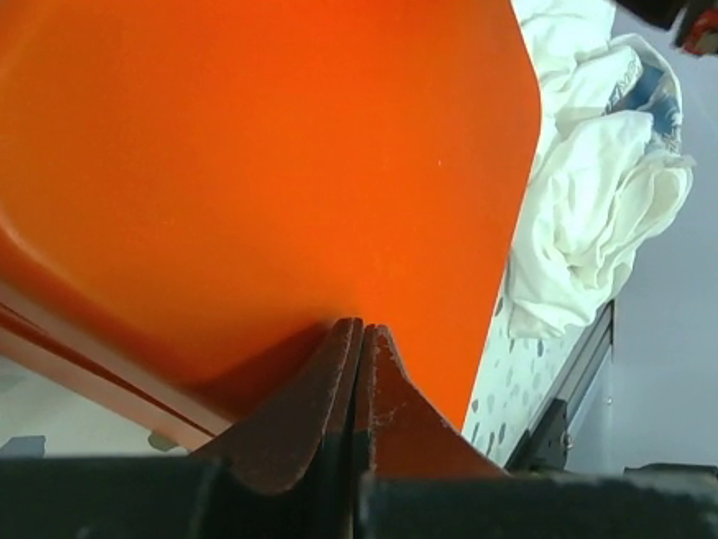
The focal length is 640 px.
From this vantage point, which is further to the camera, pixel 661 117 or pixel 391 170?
pixel 661 117

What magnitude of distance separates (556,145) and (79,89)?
0.361m

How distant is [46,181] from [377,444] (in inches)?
2.23

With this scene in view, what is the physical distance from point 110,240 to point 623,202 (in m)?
0.404

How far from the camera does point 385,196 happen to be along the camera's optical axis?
16.6cm

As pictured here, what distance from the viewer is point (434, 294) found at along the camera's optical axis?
7.56 inches

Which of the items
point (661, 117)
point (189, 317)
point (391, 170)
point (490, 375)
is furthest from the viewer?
point (661, 117)

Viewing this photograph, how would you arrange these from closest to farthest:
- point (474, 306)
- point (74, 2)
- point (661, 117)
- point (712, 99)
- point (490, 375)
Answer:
point (74, 2), point (474, 306), point (490, 375), point (661, 117), point (712, 99)

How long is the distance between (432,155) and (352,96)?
4.4 cm

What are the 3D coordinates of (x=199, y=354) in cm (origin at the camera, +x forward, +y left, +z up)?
(11.5, 2.8, -1.5)

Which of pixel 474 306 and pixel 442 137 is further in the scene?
pixel 474 306

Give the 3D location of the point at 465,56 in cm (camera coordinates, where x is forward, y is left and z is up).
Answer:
(20.3, -3.5, 6.9)

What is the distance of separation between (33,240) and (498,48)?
0.185 m

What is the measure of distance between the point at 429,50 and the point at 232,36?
82mm

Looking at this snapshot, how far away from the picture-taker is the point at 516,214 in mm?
250

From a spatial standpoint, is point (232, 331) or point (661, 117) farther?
point (661, 117)

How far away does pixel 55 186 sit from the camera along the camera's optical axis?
9.0 centimetres

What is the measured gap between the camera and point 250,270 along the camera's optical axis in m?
0.124

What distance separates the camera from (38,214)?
88 millimetres

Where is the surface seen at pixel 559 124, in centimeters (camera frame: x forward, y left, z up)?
(41.6, -13.4, 9.7)

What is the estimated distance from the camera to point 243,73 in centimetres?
12.0

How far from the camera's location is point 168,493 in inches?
1.36

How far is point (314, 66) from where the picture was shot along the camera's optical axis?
137 mm
